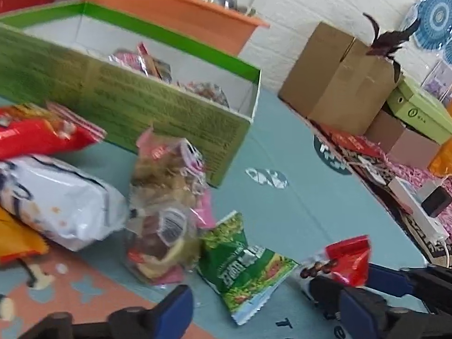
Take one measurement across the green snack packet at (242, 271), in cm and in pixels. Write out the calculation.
Actual span ≈ 5.4 cm
Edges: (202, 236), (270, 296)
Apparent span = √((270 − 202)² + (296 − 236)²) = 91 px
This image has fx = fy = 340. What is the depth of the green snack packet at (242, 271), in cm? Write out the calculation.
Distance from the camera = focal length × actual span ÷ apparent span = 340 × 5.4 ÷ 91 = 20.2 cm
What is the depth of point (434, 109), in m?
0.931
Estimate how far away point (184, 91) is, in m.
0.244
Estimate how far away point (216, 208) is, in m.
0.273
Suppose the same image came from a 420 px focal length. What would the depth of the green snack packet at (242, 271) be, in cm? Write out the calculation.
Distance from the camera = focal length × actual span ÷ apparent span = 420 × 5.4 ÷ 91 = 24.9 cm
